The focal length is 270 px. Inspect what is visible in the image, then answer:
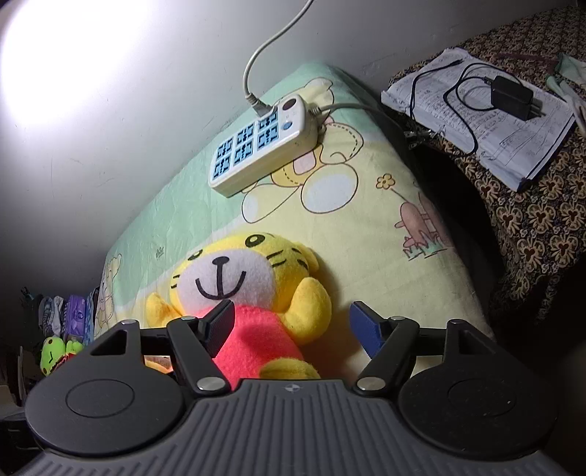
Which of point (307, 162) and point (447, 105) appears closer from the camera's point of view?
point (307, 162)

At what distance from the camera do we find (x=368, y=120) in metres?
0.293

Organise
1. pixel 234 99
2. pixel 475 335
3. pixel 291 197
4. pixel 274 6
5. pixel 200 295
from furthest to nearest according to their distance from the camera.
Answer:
pixel 234 99 → pixel 274 6 → pixel 291 197 → pixel 200 295 → pixel 475 335

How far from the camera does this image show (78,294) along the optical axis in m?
0.847

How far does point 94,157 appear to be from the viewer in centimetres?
46.3

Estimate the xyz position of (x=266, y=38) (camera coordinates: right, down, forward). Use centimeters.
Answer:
(-4.7, -33.8, 37.3)

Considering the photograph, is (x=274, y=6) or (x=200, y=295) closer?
(x=200, y=295)

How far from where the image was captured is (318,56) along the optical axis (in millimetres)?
414

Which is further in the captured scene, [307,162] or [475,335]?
[307,162]

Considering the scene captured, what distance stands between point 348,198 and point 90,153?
552mm

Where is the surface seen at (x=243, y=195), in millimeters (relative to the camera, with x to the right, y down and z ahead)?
(-68, -56, 357)

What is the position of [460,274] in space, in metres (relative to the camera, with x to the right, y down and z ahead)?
(0.122, 0.027, 0.173)

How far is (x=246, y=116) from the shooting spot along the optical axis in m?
0.458

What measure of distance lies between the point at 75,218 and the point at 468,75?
0.950 meters

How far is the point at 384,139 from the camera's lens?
0.885ft

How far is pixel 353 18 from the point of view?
35.9 centimetres

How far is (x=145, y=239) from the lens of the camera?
518mm

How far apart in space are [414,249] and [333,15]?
423 mm

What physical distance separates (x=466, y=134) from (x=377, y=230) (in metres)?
0.237

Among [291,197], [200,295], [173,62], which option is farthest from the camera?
[173,62]

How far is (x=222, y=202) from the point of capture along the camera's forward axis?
382mm

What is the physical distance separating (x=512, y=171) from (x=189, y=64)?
51.8 cm

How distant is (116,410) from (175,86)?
0.511 m
